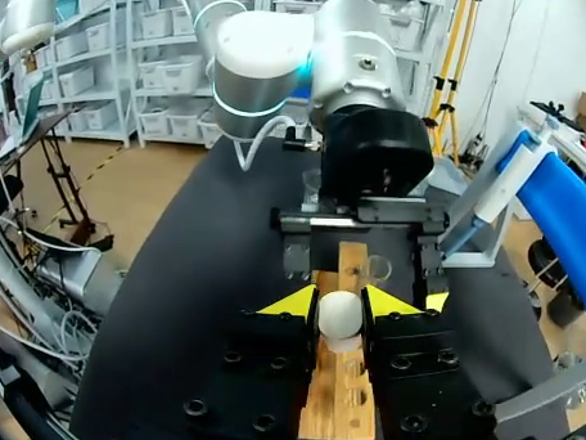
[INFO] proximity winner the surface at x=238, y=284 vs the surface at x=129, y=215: The surface at x=238, y=284.
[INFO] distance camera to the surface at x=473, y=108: 194 cm.
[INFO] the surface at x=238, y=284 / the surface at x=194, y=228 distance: 15 cm.
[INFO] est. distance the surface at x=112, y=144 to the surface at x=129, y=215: 125 cm.
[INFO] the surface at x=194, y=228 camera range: 48 cm.
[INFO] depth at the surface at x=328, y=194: 21 cm.
